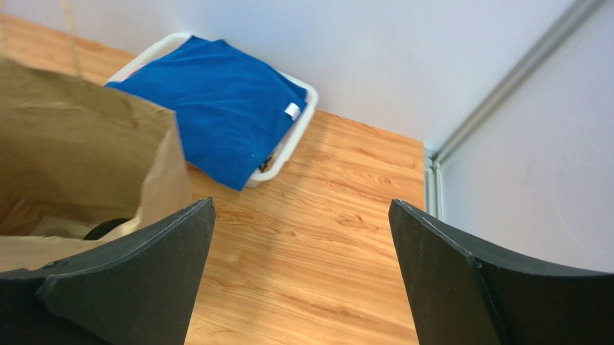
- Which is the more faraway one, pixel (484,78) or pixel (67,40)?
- pixel (67,40)
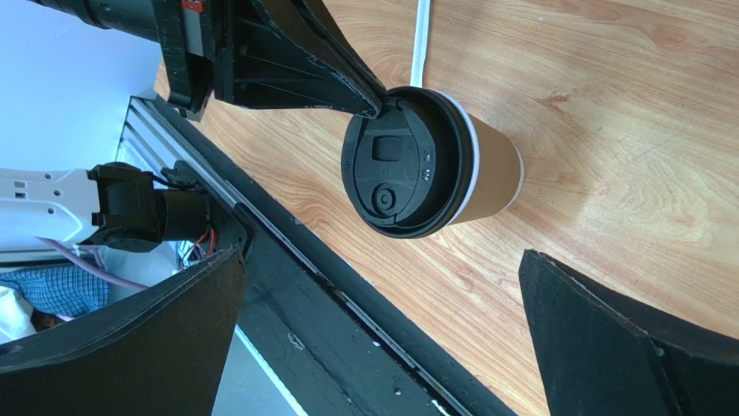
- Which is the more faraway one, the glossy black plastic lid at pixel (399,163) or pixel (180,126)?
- pixel (180,126)
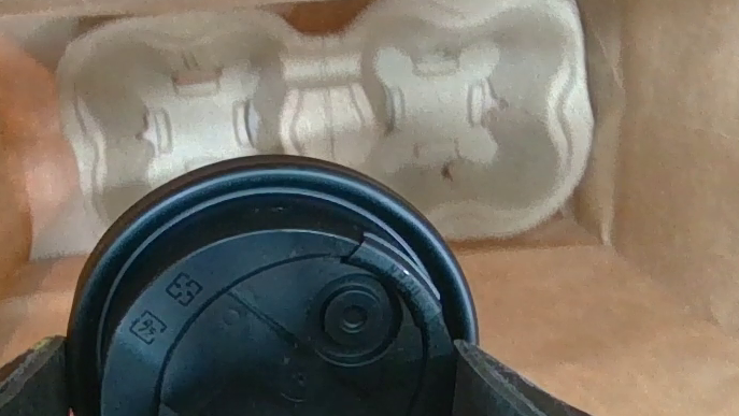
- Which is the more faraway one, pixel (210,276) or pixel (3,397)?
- pixel (210,276)
